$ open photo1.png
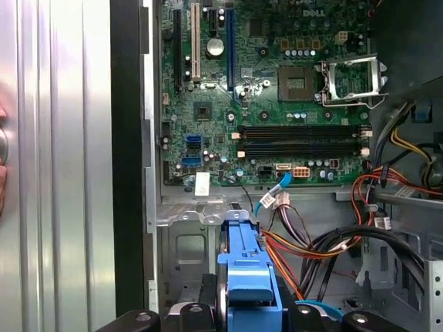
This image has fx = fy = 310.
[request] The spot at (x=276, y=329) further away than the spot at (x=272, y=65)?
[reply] no
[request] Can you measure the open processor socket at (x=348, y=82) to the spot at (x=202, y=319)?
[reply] 34.1 cm
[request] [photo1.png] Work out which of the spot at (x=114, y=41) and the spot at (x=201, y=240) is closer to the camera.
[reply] the spot at (x=114, y=41)
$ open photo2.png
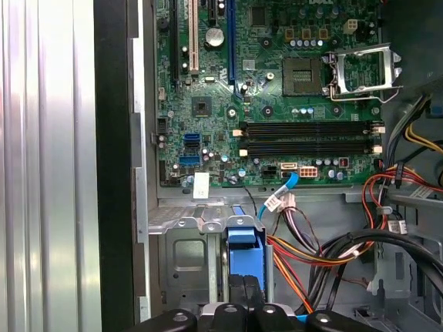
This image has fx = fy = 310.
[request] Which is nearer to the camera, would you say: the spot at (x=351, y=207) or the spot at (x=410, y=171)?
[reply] the spot at (x=410, y=171)
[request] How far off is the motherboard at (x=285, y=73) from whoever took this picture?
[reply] 33.4 cm
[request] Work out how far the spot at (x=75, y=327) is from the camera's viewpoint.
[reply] 34.6 cm
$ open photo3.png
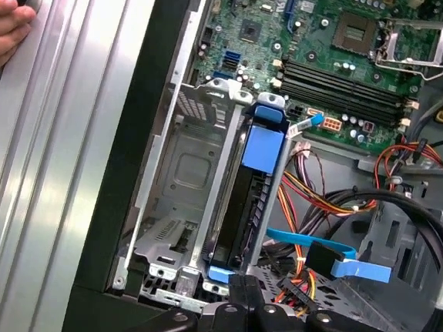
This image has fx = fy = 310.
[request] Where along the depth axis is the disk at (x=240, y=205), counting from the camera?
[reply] 19.7 cm
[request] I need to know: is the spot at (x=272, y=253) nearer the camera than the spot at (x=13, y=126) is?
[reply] yes
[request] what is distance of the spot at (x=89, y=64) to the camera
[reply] 35.0 cm
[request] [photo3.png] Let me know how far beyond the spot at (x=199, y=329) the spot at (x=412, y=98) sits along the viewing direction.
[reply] 22.1 cm
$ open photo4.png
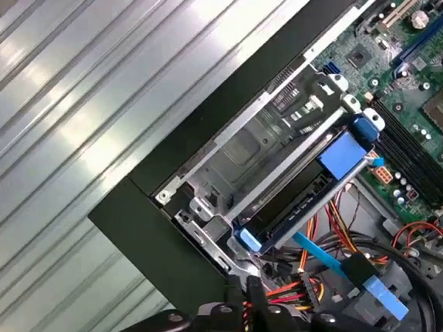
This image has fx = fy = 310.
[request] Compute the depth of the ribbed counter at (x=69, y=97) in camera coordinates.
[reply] 35.9 cm
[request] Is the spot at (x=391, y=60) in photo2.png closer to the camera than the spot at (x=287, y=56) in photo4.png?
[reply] no
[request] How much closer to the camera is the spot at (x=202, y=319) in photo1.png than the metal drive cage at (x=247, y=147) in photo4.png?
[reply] 25.4 cm
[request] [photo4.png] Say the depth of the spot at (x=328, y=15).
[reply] 18.4 cm
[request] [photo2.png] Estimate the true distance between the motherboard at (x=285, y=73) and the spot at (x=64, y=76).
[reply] 25.1 cm
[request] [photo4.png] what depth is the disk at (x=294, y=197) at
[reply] 20.4 cm
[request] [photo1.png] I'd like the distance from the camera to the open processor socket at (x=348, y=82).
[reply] 36.2 cm
